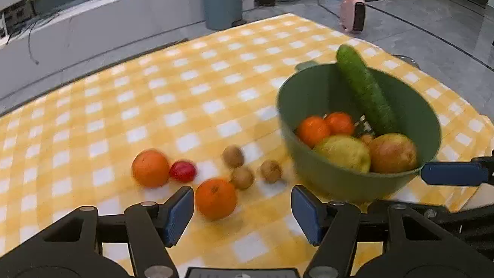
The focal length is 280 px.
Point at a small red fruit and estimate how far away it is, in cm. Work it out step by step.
Location: (182, 170)
Edges: (169, 171), (197, 171)
Size in pixels = 197 - 169 = 28 px
Actual size ~ 3.3 cm
Depth = focal length * actual size / size in pixels = 280 * 3.3 / 28 = 33.0 cm
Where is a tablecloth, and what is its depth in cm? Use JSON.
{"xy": [173, 99], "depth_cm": 45.1}
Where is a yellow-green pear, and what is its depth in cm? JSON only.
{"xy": [344, 153], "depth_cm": 26.7}
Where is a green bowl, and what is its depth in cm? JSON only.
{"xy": [335, 181], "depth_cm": 25.0}
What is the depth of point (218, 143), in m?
0.371
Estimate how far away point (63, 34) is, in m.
1.350
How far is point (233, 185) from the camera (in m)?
0.309
